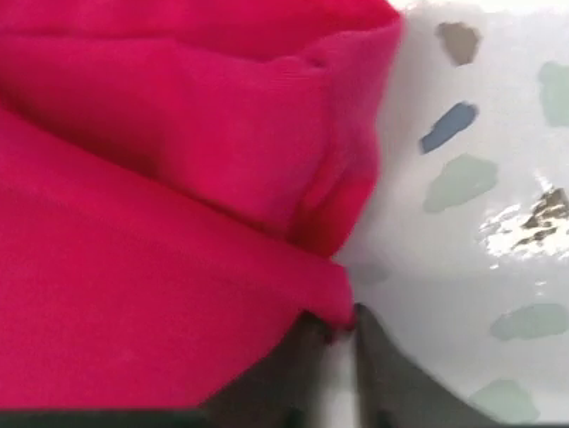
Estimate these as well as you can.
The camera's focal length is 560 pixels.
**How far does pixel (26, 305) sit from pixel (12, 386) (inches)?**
They're about 1.2 in apart.

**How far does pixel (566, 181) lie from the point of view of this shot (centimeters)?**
Its depth is about 13.2 cm.

